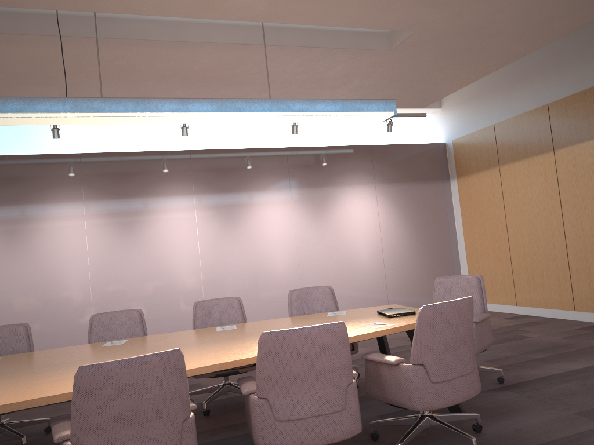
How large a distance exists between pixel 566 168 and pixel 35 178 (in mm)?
7282

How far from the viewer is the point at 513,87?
25.7ft

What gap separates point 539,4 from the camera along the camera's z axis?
4.09 metres

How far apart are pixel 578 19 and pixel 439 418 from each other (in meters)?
3.58

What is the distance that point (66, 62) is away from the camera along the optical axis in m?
4.27

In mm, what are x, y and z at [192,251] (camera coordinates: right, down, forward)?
(-1564, 440, 7726)

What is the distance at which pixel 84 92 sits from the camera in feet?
16.5

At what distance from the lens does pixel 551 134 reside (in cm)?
722

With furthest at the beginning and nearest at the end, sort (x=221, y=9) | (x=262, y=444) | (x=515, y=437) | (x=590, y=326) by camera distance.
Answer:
1. (x=590, y=326)
2. (x=221, y=9)
3. (x=515, y=437)
4. (x=262, y=444)

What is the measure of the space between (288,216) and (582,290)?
14.2 ft

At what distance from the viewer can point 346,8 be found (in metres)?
3.81

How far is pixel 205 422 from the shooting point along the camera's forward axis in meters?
4.29

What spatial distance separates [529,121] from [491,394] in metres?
4.77

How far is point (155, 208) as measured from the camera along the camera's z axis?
24.9 ft

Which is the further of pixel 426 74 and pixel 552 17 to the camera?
pixel 426 74

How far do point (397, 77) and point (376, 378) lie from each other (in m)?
3.44

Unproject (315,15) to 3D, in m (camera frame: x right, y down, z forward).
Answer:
(0.14, -1.56, 3.87)

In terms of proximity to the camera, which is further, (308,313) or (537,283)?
(537,283)

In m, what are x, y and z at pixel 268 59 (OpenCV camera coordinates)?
(-0.26, -1.48, 4.67)

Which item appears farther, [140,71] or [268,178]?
[268,178]

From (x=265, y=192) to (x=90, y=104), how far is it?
4.78 metres

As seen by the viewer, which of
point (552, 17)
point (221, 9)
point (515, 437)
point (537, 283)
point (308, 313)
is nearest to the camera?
point (515, 437)

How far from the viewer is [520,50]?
509 centimetres
